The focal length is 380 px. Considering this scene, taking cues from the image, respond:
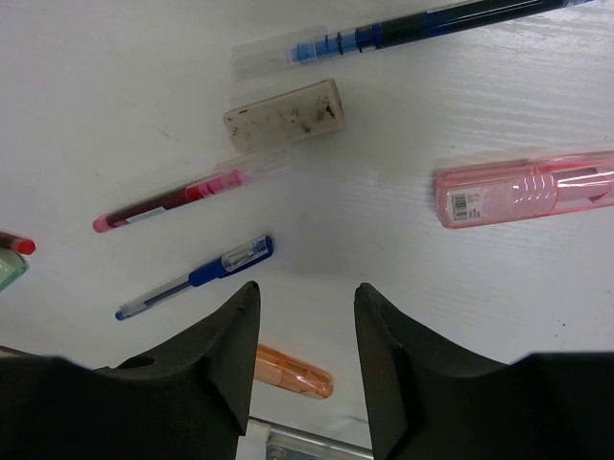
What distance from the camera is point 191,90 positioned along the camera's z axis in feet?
0.599

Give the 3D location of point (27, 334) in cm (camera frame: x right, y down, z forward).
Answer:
(-25.1, 8.8, 32.7)

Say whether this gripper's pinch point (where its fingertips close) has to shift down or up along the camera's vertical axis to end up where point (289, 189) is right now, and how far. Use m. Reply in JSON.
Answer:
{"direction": "up", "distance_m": 0.045}

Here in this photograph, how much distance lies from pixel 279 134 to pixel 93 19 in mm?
104

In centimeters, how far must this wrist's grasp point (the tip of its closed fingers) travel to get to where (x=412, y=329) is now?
6.0

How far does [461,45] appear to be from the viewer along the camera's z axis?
149 mm

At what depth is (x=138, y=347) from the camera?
0.299 meters

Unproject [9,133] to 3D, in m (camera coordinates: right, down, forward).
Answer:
(-0.180, -0.060, 0.221)

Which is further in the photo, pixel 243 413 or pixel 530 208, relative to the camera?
pixel 530 208

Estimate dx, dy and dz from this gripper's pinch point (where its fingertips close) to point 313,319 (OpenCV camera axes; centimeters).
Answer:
(0.2, 3.3, 9.2)

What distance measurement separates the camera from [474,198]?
0.545 feet

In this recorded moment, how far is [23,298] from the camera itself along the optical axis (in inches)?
11.86

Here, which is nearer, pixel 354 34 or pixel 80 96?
pixel 354 34

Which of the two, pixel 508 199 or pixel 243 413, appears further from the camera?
pixel 508 199

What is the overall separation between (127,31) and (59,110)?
6.6 centimetres

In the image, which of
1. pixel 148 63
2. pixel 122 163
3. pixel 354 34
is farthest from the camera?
pixel 122 163

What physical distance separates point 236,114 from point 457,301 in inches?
6.02

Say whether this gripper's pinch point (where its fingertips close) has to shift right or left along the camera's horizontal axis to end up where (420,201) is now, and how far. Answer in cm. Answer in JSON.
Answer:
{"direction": "right", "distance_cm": 5.5}

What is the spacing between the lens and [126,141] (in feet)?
0.673

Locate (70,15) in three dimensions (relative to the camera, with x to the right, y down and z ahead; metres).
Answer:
(-0.116, -0.104, 0.177)

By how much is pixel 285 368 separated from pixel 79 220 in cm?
16.8

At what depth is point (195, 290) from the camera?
9.91 inches

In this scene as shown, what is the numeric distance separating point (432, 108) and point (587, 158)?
0.068 m

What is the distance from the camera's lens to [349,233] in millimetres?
203

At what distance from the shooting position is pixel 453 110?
161 mm

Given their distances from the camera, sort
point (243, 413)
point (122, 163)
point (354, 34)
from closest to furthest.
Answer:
point (243, 413), point (354, 34), point (122, 163)

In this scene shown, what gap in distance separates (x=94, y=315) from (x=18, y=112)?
155mm
